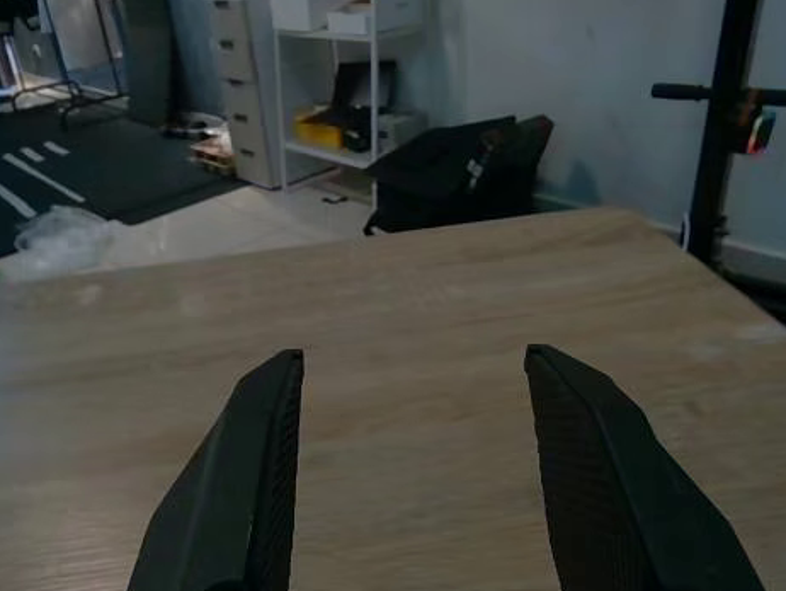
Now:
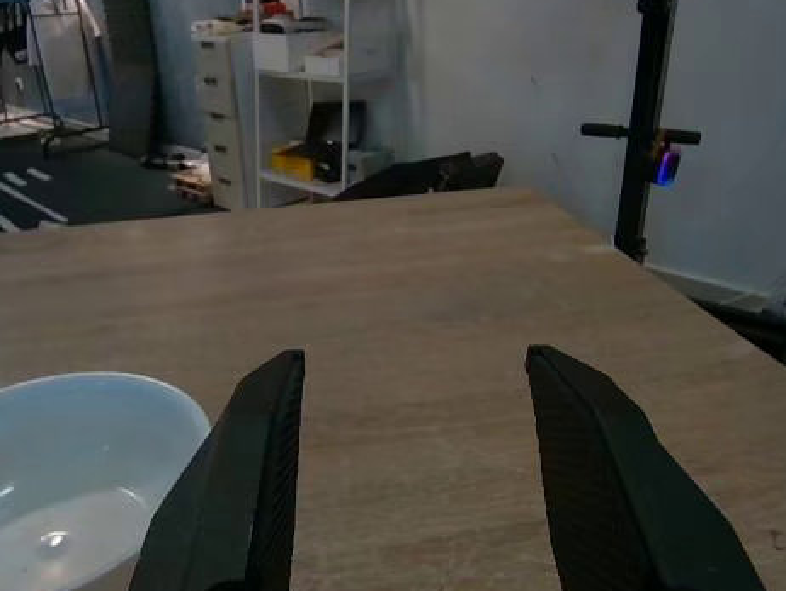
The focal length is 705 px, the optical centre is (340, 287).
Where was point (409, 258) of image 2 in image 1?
[459, 350]
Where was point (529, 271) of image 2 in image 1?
[647, 380]
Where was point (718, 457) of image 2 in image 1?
out of view
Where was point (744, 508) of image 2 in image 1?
out of view
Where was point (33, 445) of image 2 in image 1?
out of view
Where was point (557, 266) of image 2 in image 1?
[689, 369]
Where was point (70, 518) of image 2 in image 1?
out of view
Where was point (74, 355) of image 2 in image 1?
out of view
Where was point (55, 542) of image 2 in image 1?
out of view
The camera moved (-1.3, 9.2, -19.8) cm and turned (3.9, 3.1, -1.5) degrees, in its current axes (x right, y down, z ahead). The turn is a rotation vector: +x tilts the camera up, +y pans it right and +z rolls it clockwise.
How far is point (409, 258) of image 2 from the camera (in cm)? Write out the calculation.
Same point in image 1: (459, 350)
Lens distortion: small
Without the rotation = (459, 350) rotated by (-3.9, -3.1, 1.5) degrees = (419, 401)
Parallax in y = 401 − 258 = 143 px
Pixels from centre = 401 − 287 = 114 px
Depth = (focal length × move down − pixels from centre × move ahead) / parallax = (705 × 9.2 − 114 × (-19.8)) / 143 = (6486 − (-2257.2)) / 143 = 8743.2 / 143 = 61.1 cm
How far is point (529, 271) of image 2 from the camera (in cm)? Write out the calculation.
Same point in image 1: (647, 380)
Lens distortion: small
Without the rotation = (647, 380) rotated by (-3.9, -3.1, 1.5) degrees = (603, 434)
Parallax in y = 434 − 271 = 163 px
Pixels from centre = 434 − 287 = 147 px
Depth = (focal length × move down − pixels from centre × move ahead) / parallax = (705 × 9.2 − 147 × (-19.8)) / 163 = (6486 − (-2910.6)) / 163 = 9396.6 / 163 = 57.6 cm
